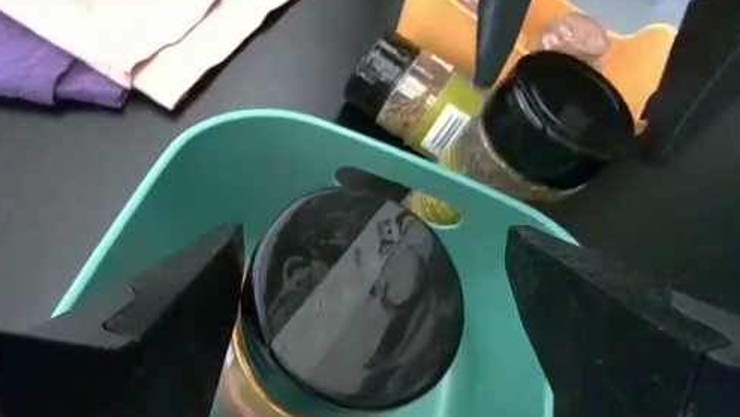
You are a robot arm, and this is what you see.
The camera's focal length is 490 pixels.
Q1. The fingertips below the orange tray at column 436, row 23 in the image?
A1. Yes.

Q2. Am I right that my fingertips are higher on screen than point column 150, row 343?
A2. Yes.

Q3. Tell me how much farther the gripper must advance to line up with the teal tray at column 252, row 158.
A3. That'd be 2 inches.

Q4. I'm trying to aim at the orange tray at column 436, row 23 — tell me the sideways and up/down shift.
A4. It needs 2 inches to the right and 1 inch up.

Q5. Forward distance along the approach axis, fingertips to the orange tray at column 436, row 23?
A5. Around 7 inches to go.

